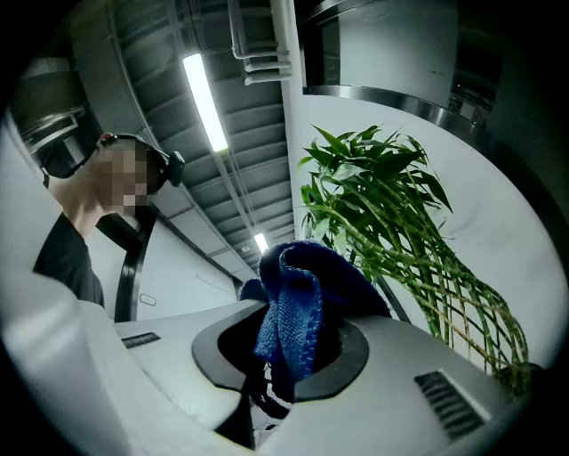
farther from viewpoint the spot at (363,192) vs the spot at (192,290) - the spot at (192,290)
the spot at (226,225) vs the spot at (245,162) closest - the spot at (245,162)
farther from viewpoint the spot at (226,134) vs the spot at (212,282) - the spot at (212,282)
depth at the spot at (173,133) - 4.8ft
